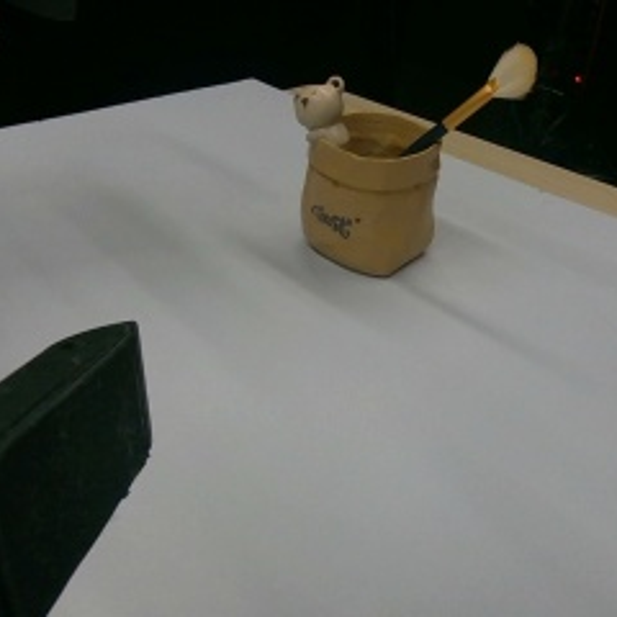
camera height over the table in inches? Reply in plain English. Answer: The camera is 7.5 inches above the table.
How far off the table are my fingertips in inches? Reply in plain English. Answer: The tool tip's height over the table is 4.6 inches.
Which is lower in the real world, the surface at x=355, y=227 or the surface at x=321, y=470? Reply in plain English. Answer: The one that's lower is the surface at x=321, y=470.
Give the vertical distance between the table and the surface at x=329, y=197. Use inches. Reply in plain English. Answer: Measured up from the table, the surface at x=329, y=197 is at 1.8 inches.
